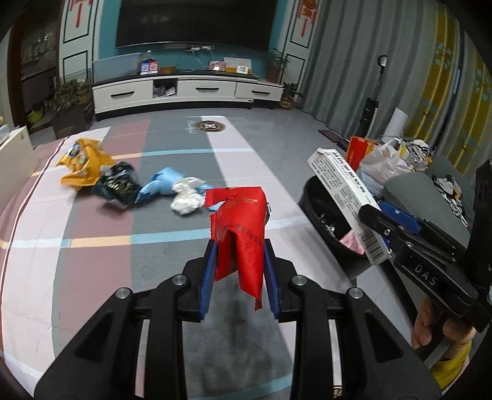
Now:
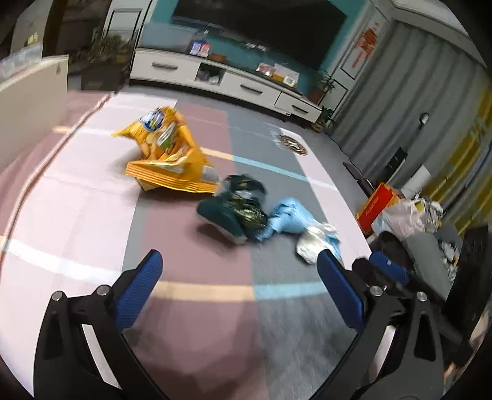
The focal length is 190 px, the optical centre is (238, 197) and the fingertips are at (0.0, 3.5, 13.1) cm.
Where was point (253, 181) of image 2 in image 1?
[126, 164]
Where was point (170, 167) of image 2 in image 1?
[79, 173]
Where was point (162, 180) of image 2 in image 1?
[78, 182]
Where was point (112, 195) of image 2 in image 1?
[62, 200]
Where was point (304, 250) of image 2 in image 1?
[175, 204]
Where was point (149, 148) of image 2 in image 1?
[74, 166]
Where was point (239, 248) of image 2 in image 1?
[126, 212]
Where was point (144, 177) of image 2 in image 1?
[70, 183]
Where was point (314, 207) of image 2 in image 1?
[211, 171]
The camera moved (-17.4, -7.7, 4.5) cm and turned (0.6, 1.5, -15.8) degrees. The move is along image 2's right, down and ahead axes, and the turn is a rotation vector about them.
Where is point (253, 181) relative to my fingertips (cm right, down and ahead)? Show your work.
Match in image 1: (126, 164)
Lens distortion: too large to triangulate
Depth by eye ≈ 19.7 cm
Right of the camera = (x − centre x) × depth / focal length = (253 − 238) × 19.7 / 190 = 1.6 cm
Down from the camera = (y − centre y) × depth / focal length = (181 − 197) × 19.7 / 190 = -1.7 cm
Offset = (right, down, depth) − fingertips = (1.6, -1.7, 19.7) − (0.0, 3.5, 13.1) = (1.6, -5.2, 6.6) cm
Would the fingertips close on that exact spot? no
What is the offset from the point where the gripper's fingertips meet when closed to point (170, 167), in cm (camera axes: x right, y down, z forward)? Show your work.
Match in image 1: (79, 173)
Lens distortion: too large to triangulate
Depth by eye ≈ 17.0 cm
Right of the camera ≈ -6.5 cm
Down from the camera ≈ -2.9 cm
Offset = (right, down, depth) − fingertips = (-6.5, -2.9, 17.0) − (0.0, 3.5, 13.1) = (-6.5, -6.4, 3.9) cm
Would the fingertips close on that exact spot? no
